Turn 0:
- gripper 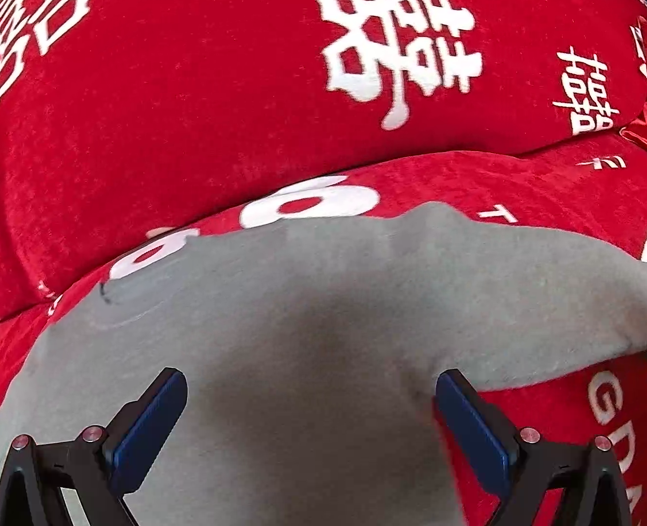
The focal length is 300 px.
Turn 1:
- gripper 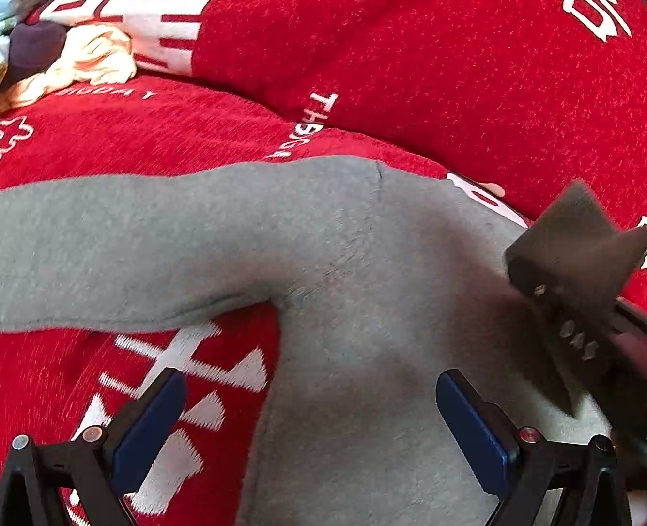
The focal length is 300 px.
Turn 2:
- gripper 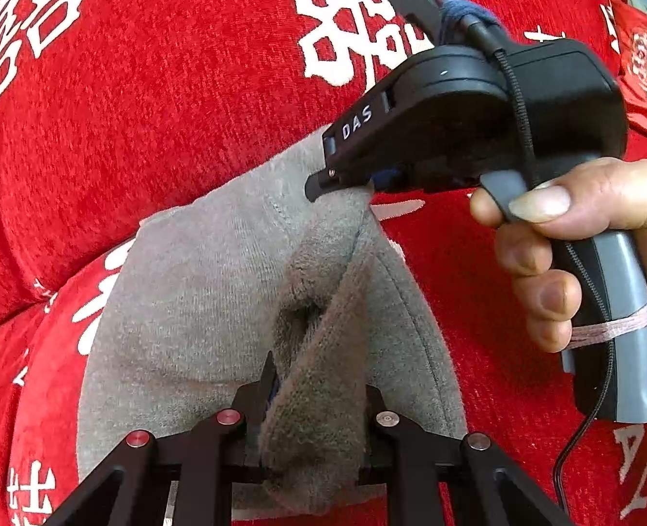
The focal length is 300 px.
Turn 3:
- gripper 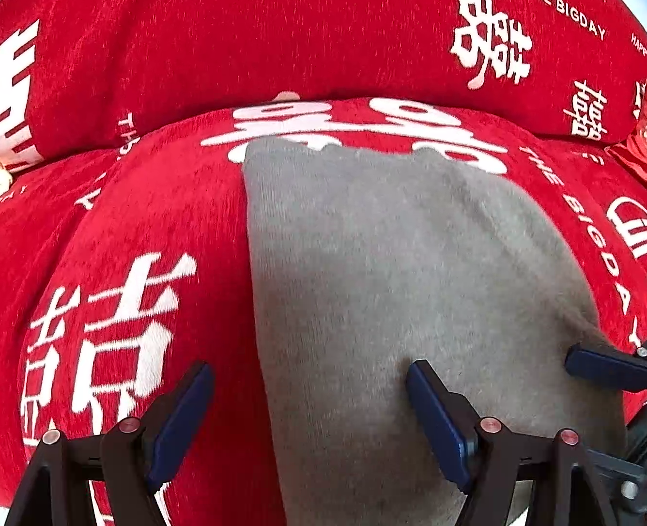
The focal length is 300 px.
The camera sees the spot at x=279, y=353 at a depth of 118 millimetres.
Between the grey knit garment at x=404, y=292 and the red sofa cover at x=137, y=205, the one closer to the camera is the grey knit garment.
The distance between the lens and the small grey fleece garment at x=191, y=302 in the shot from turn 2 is 165 millimetres.
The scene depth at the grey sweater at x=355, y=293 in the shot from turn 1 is 159 millimetres.
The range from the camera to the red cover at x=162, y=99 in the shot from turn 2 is 236 millimetres.
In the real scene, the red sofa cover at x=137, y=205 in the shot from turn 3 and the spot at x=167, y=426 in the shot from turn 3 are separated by 246 millimetres, point to point.
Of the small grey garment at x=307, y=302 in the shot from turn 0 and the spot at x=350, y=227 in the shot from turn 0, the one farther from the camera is the spot at x=350, y=227 in the shot from turn 0.
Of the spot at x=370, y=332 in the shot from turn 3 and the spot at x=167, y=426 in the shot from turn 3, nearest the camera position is the spot at x=167, y=426 in the shot from turn 3.
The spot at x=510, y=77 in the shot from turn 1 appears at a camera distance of 233 millimetres.
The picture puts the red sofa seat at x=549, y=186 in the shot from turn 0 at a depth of 265 millimetres.
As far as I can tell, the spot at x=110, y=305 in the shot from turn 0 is 258 millimetres from the camera.
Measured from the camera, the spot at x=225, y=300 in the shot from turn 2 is 162 millimetres away.
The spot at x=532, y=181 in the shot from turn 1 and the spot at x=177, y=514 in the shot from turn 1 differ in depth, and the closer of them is the spot at x=177, y=514 in the shot from turn 1.
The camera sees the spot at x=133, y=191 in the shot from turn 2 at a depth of 287 millimetres.
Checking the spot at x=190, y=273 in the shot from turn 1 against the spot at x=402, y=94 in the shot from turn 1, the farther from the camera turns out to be the spot at x=402, y=94 in the shot from turn 1.
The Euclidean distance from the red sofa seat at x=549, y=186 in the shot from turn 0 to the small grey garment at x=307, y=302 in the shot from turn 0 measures 305 millimetres.
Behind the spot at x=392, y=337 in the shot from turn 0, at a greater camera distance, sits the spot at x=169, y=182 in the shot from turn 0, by 112 millimetres.
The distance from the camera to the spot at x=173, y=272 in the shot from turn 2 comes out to 189 millimetres.
